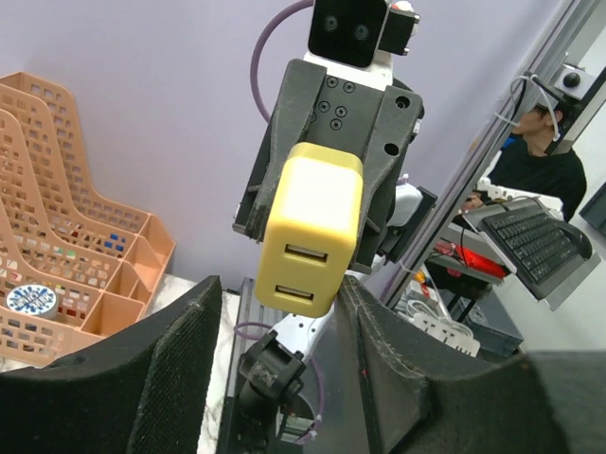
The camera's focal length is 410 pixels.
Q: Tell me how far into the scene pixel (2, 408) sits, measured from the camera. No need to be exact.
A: 0.04 m
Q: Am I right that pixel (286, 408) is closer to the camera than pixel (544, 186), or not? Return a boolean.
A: True
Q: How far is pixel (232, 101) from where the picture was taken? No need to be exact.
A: 0.71 m
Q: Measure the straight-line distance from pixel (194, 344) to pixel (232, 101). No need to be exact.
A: 0.66 m
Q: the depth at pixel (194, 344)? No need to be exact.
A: 0.11 m
